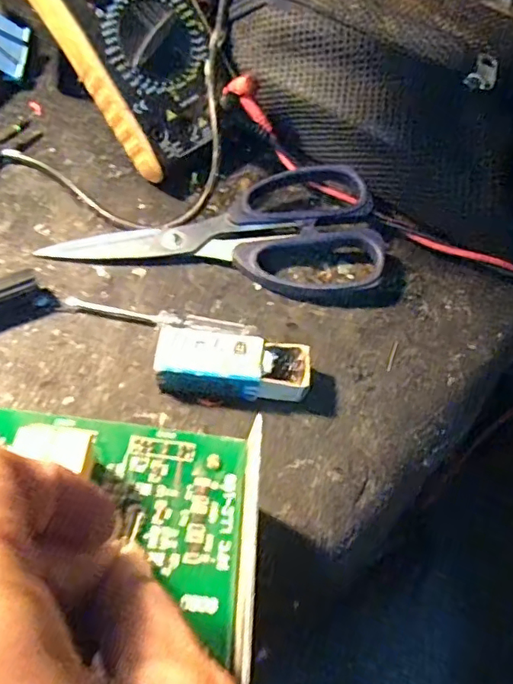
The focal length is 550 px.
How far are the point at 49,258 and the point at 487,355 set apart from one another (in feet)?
0.757

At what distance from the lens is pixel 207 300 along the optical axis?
28.0 centimetres

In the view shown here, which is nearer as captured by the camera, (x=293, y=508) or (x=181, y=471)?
(x=181, y=471)

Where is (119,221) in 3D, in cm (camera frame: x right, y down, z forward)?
(-7.6, -6.7, 29.7)

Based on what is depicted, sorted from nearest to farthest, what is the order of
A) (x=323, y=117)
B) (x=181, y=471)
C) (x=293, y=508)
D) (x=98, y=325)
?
(x=181, y=471) < (x=293, y=508) < (x=98, y=325) < (x=323, y=117)

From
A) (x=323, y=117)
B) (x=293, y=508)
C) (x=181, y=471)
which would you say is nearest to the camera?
(x=181, y=471)

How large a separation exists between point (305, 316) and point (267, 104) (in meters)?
0.131

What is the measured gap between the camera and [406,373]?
0.269 metres

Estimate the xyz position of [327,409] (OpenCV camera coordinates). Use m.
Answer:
(0.032, 0.030, 0.257)

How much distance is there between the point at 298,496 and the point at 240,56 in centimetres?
24.5

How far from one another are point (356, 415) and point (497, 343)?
90 millimetres

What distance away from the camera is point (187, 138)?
300mm

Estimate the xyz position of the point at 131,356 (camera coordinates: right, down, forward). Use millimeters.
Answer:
(-60, 6, 261)

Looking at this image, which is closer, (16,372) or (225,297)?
(16,372)

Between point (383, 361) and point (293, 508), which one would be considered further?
point (383, 361)

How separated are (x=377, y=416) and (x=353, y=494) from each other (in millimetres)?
37

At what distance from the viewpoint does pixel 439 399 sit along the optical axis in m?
0.268

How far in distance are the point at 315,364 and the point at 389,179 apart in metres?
0.121

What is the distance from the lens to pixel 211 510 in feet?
0.568

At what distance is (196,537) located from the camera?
16.8cm

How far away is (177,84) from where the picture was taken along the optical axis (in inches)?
11.65

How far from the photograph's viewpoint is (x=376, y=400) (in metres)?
0.260

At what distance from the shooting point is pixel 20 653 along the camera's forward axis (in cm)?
6.9
